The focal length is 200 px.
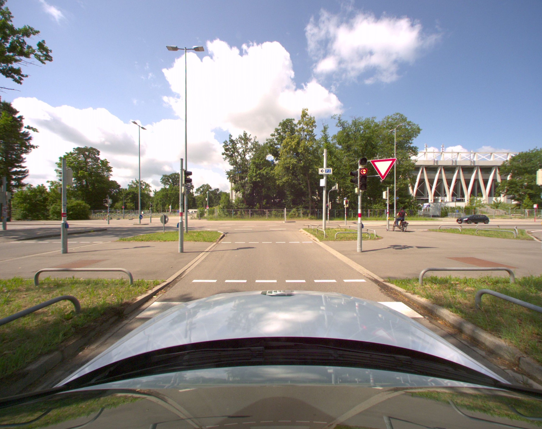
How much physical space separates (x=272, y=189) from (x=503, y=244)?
118 ft

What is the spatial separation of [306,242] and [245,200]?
34.8 meters

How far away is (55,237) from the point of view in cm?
1241

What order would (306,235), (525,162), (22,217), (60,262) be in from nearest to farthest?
(60,262)
(306,235)
(22,217)
(525,162)

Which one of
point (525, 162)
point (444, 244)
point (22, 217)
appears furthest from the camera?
point (525, 162)

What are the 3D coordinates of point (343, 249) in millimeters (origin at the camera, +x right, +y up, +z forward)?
(2772, -1431, 8224)

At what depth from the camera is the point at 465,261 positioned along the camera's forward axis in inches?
236

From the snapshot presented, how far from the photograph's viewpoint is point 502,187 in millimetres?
60848

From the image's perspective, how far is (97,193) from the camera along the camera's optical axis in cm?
6254

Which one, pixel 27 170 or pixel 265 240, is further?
pixel 27 170

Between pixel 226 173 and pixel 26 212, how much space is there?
38.2 m

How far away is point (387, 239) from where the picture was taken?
34.2ft

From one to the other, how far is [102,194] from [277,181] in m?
59.7

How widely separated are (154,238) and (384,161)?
37.7 feet

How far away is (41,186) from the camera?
40.7 m

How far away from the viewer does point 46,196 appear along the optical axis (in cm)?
3938

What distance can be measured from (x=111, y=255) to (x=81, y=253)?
1607 mm

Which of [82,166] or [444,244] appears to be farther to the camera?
[82,166]

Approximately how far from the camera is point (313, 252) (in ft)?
25.5

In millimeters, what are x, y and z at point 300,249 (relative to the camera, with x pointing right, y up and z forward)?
(1052, -1484, 8423)

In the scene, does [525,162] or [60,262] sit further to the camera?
[525,162]

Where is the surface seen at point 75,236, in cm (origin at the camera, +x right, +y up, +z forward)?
(-1255, -143, 1279)

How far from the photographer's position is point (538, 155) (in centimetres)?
5548
